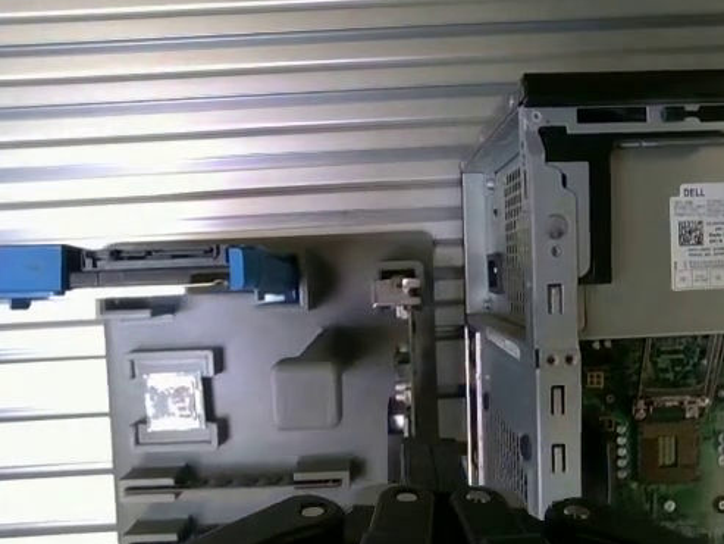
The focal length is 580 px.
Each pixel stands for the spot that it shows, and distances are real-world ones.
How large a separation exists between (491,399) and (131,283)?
7.16 inches

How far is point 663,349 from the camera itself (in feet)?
1.201

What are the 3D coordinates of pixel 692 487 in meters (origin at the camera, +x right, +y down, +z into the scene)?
(0.219, 0.143, 0.366)

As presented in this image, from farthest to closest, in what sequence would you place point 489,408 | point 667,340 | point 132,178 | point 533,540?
point 132,178 → point 667,340 → point 489,408 → point 533,540

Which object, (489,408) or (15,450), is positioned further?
(15,450)

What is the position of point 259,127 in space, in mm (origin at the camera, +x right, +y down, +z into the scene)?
(-67, -94, 387)

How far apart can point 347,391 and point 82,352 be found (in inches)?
7.02

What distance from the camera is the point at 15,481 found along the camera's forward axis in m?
0.393

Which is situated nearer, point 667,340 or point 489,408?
point 489,408

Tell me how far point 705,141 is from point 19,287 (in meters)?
0.276

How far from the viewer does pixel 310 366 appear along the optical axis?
243mm

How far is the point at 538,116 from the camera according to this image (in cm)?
21.7

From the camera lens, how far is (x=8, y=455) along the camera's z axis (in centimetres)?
39.3

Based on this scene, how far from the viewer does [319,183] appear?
1.267ft

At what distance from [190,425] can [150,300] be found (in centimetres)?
8.4

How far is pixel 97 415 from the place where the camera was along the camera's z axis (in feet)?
1.281

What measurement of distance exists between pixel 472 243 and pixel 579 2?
0.174m

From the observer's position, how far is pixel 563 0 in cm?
38.0

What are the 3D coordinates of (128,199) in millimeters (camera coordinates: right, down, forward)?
(-153, -48, 390)

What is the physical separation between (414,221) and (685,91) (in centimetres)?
19.3

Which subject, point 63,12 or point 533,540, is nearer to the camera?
point 533,540

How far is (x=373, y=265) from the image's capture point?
0.380m

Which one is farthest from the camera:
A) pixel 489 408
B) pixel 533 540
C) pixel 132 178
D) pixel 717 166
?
pixel 132 178
